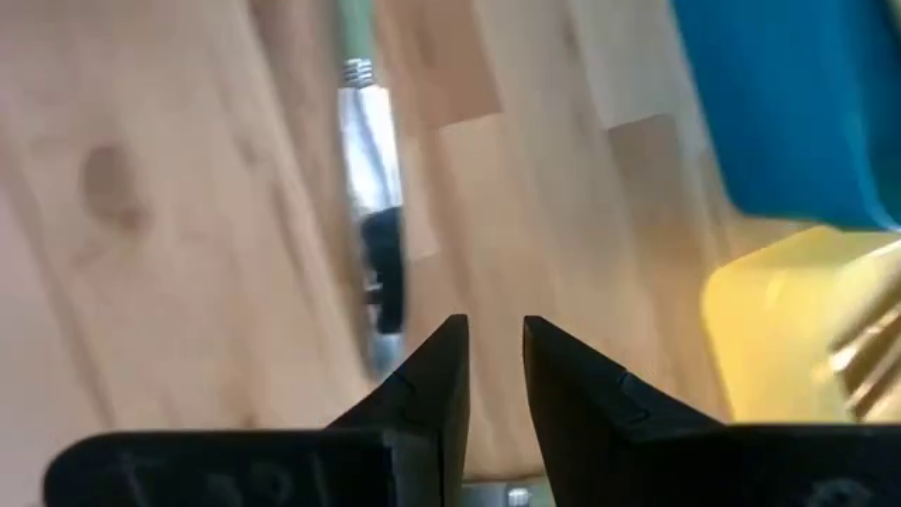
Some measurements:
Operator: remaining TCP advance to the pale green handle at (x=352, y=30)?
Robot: Approx. 10.5 centimeters.
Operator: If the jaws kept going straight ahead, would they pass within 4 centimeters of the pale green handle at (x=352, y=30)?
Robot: No.
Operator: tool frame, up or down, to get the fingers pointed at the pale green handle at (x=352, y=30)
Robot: Up.
